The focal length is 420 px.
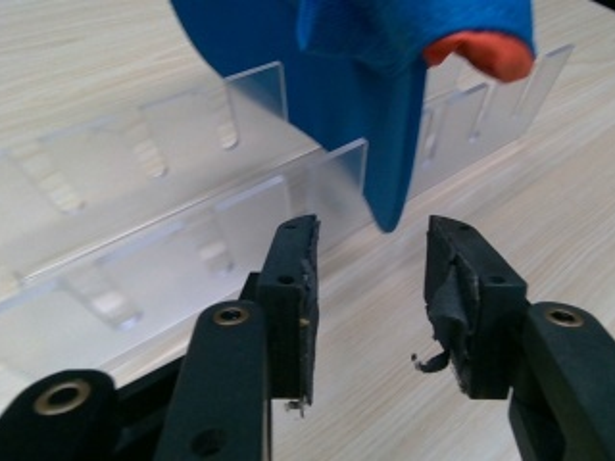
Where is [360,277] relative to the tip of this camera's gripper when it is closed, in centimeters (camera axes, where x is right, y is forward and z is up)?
(0.9, 9.8, -1.6)

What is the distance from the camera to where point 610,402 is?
0.165 feet

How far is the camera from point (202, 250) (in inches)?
6.13

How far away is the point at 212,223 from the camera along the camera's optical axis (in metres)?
0.148

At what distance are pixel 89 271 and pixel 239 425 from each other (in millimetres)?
98

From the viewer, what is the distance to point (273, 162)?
24.7 cm

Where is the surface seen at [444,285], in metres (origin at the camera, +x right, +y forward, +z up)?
(0.031, 0.092, -0.012)

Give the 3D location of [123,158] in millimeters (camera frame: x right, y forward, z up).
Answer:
(-80, 188, 32)

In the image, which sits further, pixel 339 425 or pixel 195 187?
pixel 195 187

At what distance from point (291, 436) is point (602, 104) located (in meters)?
0.328

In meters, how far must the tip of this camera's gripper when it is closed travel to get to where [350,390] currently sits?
0.089

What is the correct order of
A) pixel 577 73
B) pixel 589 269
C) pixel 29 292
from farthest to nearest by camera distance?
pixel 577 73
pixel 589 269
pixel 29 292

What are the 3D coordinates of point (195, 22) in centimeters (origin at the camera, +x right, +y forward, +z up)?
(-5.6, 21.3, 10.5)

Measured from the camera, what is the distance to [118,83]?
299 mm

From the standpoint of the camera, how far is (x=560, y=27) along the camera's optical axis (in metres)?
0.379

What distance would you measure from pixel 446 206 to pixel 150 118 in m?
0.162

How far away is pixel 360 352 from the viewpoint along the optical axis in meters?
0.187

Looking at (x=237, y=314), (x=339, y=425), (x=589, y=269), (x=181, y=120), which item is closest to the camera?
(x=237, y=314)

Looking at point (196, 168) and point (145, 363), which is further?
point (196, 168)

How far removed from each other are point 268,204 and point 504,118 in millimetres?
161

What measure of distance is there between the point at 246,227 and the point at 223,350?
9.9 cm

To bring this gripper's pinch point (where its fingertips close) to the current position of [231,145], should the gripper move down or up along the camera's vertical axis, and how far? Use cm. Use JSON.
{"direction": "up", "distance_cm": 5.2}

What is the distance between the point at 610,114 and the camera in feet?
0.980

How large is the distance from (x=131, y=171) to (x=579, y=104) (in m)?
0.317

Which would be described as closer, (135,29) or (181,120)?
(181,120)

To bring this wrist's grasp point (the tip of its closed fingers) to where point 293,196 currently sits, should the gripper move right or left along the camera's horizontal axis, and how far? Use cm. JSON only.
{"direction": "left", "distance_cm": 2.4}

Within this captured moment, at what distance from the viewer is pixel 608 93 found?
0.316 m
